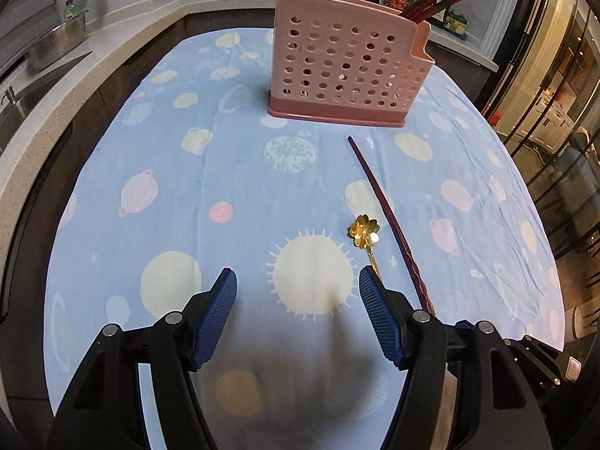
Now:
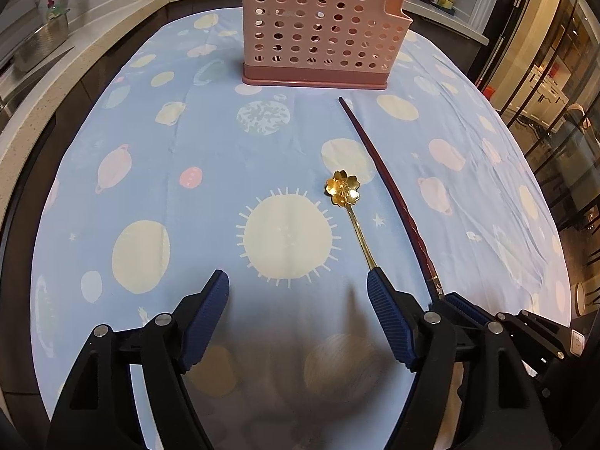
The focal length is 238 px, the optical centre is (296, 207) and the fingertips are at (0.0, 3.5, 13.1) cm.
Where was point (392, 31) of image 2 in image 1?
[415, 72]
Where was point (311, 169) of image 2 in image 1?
[335, 210]
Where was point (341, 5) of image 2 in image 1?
[371, 46]
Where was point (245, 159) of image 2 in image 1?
[273, 196]
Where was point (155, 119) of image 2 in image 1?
[181, 145]
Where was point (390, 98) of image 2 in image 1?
[407, 137]
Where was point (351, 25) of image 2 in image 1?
[378, 66]
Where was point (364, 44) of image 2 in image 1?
[387, 85]
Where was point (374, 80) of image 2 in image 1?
[393, 118]
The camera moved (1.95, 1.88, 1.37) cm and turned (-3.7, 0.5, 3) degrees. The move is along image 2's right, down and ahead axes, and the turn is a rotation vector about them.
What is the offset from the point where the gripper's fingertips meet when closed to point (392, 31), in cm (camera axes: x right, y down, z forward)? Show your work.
In image 1: (415, 72)
Lens distortion: significant, but it mostly cancels in the depth
With the camera's turn undone = (415, 72) rotated by (3.7, -0.5, -3) degrees = (409, 45)
Shift in x = 409 − 392 = 17 px
Pixels from centre = 409 − 296 = 113 px
Depth = (focal length × move right − pixels from centre × move ahead) ÷ shift = (238 × 1.95 − 113 × 1.37) ÷ 17 = (464.1 − 154.81) ÷ 17 = 309.29 ÷ 17 = 18.2 cm
Right of the camera ≈ 10.0 cm
Down from the camera ≈ -18.4 cm
Offset = (right, down, depth) − fingertips = (10.0, -18.4, 18.2) − (0.0, 3.5, 13.1) = (10.0, -21.9, 5.1) cm
If I closed now, would that point be between the fingertips? no
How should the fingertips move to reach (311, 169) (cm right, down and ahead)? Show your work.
In image 1: (335, 210)
Lens distortion: small
With the camera's turn undone = (335, 210) rotated by (3.7, -0.5, -3) degrees = (333, 193)
Shift in y = 193 − 169 = 24 px
Pixels from centre = 193 − 207 = -14 px
Depth = (focal length × move down − pixels from centre × move ahead) ÷ shift = (238 × 1.88 − (-14) × 1.37) ÷ 24 = (447.44 − (-19.18)) ÷ 24 = 466.62 ÷ 24 = 19.4 cm
Right of the camera = (x − centre x) × depth ÷ focal length = (311 − 296) × 19.4 ÷ 238 = 1.2 cm
Down from the camera = (y − centre y) × depth ÷ focal length = (169 − 207) × 19.4 ÷ 238 = -3.1 cm
Offset = (right, down, depth) − fingertips = (1.2, -3.1, 19.4) − (0.0, 3.5, 13.1) = (1.2, -6.6, 6.3) cm
If I closed now, would that point be between the fingertips? no
